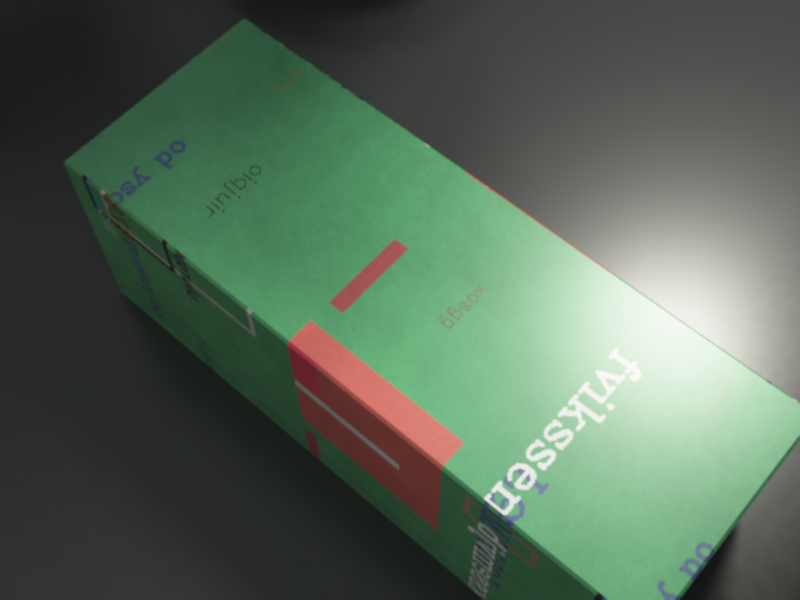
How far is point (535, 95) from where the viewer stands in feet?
1.352

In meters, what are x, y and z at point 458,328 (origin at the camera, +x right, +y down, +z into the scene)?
(0.015, 0.007, 0.283)

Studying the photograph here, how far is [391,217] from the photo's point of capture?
0.299 metres

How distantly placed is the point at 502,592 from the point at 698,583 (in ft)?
0.204

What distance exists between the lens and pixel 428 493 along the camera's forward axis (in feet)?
0.939

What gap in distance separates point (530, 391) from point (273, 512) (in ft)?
0.332

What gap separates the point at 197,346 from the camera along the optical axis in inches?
13.79

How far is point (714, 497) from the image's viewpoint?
260 mm

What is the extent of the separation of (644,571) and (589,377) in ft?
0.159

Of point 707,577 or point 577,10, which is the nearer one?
point 707,577

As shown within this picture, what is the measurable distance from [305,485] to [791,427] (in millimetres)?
143

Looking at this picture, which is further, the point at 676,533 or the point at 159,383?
the point at 159,383

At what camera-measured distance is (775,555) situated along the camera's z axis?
1.076ft

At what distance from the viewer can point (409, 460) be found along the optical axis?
0.911 feet

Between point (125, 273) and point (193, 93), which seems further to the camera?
point (125, 273)

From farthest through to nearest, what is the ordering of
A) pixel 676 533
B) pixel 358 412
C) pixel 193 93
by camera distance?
1. pixel 193 93
2. pixel 358 412
3. pixel 676 533

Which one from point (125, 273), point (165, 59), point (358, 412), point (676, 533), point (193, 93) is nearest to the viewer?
point (676, 533)

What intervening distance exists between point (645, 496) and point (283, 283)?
0.340ft

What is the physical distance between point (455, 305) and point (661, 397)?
55 millimetres

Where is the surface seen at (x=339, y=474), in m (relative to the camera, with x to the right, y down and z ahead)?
(-0.018, 0.052, 0.338)

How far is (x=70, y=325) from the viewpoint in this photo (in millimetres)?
367

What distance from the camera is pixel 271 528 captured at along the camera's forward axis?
1.093 ft

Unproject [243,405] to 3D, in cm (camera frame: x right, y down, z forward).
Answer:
(-4.9, 3.3, 35.2)
